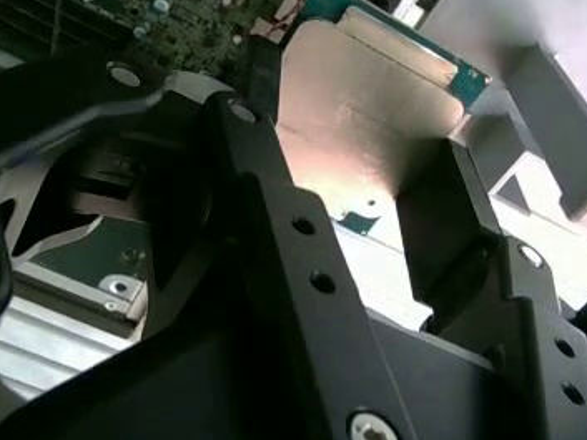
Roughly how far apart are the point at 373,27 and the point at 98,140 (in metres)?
0.06

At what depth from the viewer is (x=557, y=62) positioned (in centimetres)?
37.1

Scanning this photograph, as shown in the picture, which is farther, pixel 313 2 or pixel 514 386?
pixel 313 2

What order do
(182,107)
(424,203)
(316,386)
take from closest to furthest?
(316,386) < (182,107) < (424,203)

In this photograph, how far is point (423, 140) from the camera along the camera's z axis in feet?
0.48

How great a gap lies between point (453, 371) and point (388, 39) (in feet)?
0.24

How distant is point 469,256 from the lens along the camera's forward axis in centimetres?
12.6

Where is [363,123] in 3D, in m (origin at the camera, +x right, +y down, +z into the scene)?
(0.015, -0.021, 0.145)

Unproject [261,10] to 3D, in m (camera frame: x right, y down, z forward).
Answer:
(-0.017, -0.111, 0.343)

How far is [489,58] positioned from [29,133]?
1.096 feet

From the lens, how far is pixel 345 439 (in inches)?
2.46

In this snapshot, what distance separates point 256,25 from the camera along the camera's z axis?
32.0 centimetres

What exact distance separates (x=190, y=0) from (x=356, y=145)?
229mm

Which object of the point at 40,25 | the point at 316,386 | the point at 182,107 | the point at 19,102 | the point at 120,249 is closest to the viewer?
the point at 316,386

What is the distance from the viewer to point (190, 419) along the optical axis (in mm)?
66

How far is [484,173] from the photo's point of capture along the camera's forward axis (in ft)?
1.29

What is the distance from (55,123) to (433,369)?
0.06 m

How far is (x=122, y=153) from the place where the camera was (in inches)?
4.01

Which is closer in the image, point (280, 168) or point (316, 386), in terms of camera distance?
point (316, 386)

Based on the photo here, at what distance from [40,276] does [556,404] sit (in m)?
0.22

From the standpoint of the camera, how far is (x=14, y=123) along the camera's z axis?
0.278 ft

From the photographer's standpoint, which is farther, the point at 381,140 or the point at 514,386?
the point at 381,140

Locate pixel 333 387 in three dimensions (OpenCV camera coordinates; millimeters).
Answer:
(4, 16, 67)
